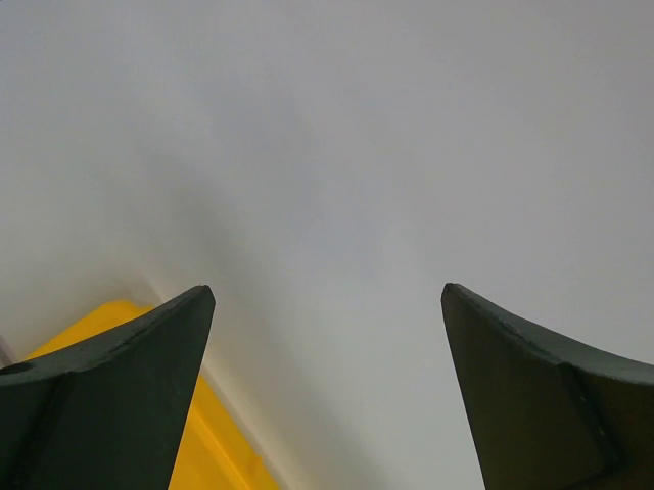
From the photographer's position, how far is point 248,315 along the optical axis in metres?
0.355

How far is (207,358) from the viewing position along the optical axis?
360 millimetres

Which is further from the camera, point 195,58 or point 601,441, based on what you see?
point 195,58

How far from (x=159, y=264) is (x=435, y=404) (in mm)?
277

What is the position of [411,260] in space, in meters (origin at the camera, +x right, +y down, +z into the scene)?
(0.071, 0.012, 0.345)

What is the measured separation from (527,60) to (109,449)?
379mm

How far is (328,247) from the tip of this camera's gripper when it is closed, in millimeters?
198

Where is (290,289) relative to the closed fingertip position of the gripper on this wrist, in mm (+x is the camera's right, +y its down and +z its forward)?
(-32, 20, 202)

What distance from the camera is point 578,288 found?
34.0 cm

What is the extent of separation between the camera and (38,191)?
1.165 ft

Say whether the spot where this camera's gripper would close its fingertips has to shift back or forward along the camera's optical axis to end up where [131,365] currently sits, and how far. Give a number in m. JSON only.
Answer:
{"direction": "back", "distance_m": 0.060}

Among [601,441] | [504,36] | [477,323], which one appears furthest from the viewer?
[504,36]

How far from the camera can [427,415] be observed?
35.6cm

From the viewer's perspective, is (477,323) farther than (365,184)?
No

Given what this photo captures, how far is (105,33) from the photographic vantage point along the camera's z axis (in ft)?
1.121

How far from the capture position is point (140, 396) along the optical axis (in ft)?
0.308

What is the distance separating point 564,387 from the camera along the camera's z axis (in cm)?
7.2

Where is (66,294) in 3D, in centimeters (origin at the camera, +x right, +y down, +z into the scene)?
(-23.9, 4.4, 36.1)

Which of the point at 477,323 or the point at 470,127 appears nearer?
the point at 477,323

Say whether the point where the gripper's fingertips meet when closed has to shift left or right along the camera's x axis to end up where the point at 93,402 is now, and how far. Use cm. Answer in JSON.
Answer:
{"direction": "left", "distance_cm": 4.3}

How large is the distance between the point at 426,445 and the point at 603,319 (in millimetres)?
191

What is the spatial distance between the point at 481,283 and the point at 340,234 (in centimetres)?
12.9

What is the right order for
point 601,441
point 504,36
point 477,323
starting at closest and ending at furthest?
point 601,441
point 477,323
point 504,36

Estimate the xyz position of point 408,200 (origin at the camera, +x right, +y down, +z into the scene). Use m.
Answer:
(0.068, -0.040, 0.341)

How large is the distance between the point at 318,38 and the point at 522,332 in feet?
1.027

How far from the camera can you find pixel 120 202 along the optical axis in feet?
1.155

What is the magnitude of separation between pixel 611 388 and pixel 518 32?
351 millimetres
